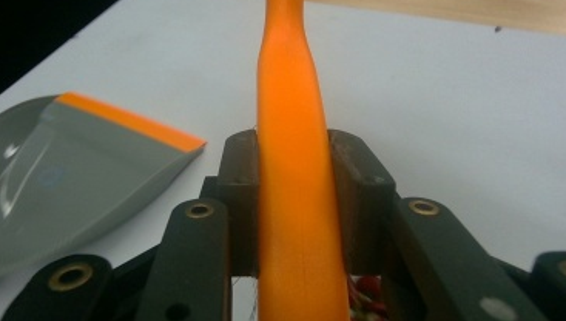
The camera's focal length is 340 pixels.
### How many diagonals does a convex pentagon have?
A convex pentagon has five diagonals.

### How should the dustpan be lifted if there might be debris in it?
Keep it level and lift slowly.

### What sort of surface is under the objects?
They are on a plain, pale, whitish surface.

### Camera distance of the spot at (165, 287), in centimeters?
5.2cm

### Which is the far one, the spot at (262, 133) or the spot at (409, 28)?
The spot at (409, 28)

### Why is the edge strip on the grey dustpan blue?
The strip along the dustpan's edge is orange, not blue.

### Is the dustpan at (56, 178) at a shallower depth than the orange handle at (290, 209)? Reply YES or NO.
NO

